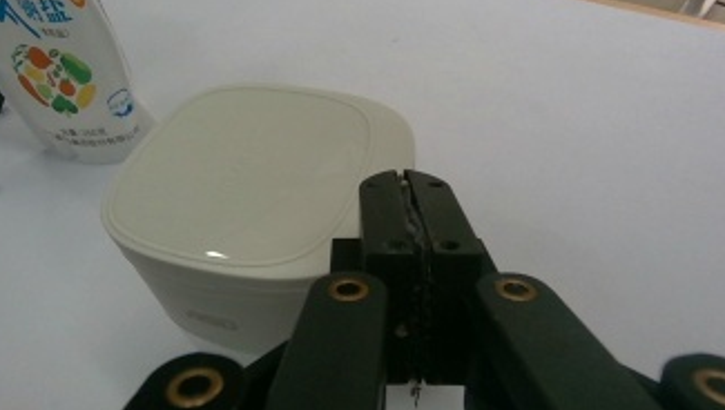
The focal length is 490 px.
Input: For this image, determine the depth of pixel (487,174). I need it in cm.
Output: roughly 28.7 centimeters
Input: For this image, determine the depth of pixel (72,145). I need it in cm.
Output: roughly 31.1 centimeters
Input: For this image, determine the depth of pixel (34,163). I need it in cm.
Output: roughly 32.5 centimeters
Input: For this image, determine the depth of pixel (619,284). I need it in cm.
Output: roughly 23.5 centimeters
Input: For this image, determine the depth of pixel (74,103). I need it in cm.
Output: roughly 28.3 centimeters
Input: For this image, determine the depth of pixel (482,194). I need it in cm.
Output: roughly 27.7 centimeters
